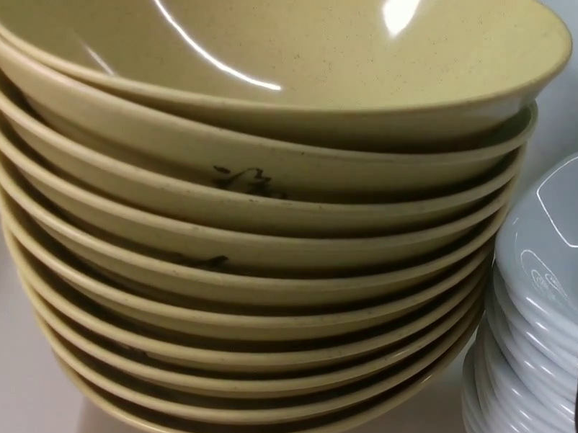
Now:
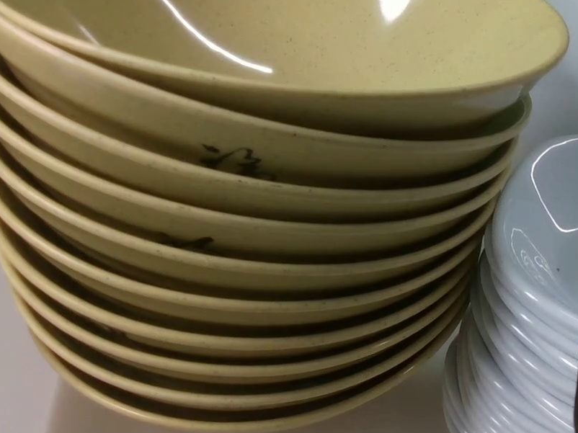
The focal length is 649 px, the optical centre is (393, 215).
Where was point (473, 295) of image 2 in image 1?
[487, 305]
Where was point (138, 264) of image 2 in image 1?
[155, 284]
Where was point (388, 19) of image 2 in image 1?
[393, 31]
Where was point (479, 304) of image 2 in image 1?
[494, 314]
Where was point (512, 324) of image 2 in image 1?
[527, 332]
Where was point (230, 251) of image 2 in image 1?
[244, 268]
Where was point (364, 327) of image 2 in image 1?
[379, 339]
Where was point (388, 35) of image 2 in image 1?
[393, 47]
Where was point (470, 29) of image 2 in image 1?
[475, 38]
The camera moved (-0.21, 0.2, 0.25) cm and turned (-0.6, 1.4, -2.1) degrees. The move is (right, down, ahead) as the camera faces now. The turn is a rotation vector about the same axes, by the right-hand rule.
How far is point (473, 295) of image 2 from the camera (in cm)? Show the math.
In image 1: (487, 305)
Lens distortion: small
Without the rotation = (487, 305) rotated by (0.6, -1.4, 2.1) degrees = (468, 301)
Disparity in y = 301 - 295 = 6 px, too small to triangulate
Depth by eye: about 27.9 cm
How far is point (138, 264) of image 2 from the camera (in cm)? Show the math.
In image 1: (155, 284)
Lens distortion: small
Without the rotation = (155, 284) rotated by (0.6, -1.4, 2.1) degrees = (135, 269)
Disparity in y = 269 - 264 = 5 px, too small to triangulate
Depth by eye: about 20.4 cm
